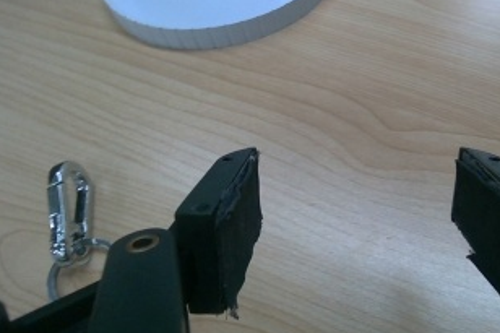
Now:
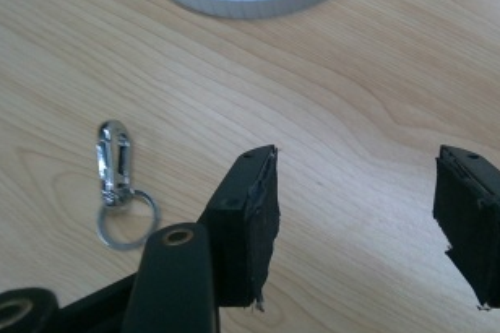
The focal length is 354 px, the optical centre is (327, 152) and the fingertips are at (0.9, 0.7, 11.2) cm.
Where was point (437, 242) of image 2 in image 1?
[456, 253]
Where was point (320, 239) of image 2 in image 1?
[319, 268]
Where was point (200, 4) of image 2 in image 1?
[166, 38]
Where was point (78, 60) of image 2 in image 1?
[35, 110]
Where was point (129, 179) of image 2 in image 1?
[88, 227]
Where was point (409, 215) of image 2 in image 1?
[422, 226]
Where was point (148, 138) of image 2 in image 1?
[112, 181]
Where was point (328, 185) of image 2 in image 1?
[322, 206]
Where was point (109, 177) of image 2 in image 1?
[60, 225]
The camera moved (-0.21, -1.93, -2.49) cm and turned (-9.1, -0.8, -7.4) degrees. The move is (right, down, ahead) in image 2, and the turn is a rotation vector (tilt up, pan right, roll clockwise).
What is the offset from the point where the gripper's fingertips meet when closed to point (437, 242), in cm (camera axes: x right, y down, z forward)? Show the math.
Match in image 1: (456, 253)
Lens distortion: small
Corrected for the turn = (456, 253) rotated by (9.1, 0.8, 7.4) degrees = (447, 210)
Shift in y = 210 - 242 = -32 px
Pixels from centre = 210 - 152 = 58 px
Depth = (focal length * move down - pixels from centre * move ahead) / shift = (354 * (-1.93) - 58 * (-2.49)) / (-32) = (-683.22 - (-144.42)) / (-32) = -538.8 / (-32) = 16.8 cm
Right of the camera = (x - centre x) * depth / focal length = (437 - 327) * 16.8 / 354 = 5.2 cm
Down from the camera = (y - centre y) * depth / focal length = (242 - 152) * 16.8 / 354 = 4.3 cm
From the fingertips = (right, down, depth) - fingertips = (5.2, 4.3, 16.8) - (0.9, 0.7, 11.2) = (4.3, 3.6, 5.6) cm
If I closed now, would that point be between the fingertips? no
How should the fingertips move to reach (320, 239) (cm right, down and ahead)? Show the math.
Match in image 1: (319, 268)
Lens distortion: small
Corrected for the turn = (319, 268) rotated by (9.1, 0.8, 7.4) degrees = (313, 207)
Shift in y = 207 - 239 = -32 px
Pixels from centre = 207 - 152 = 55 px
Depth = (focal length * move down - pixels from centre * move ahead) / shift = (354 * (-1.93) - 55 * (-2.49)) / (-32) = (-683.22 - (-136.95)) / (-32) = -546.27 / (-32) = 17.1 cm
Right of the camera = (x - centre x) * depth / focal length = (320 - 327) * 17.1 / 354 = -0.3 cm
Down from the camera = (y - centre y) * depth / focal length = (239 - 152) * 17.1 / 354 = 4.2 cm
From the fingertips = (right, down, depth) - fingertips = (-0.3, 4.2, 17.1) - (0.9, 0.7, 11.2) = (-1.2, 3.5, 5.9) cm
If I closed now, would that point be between the fingertips? no
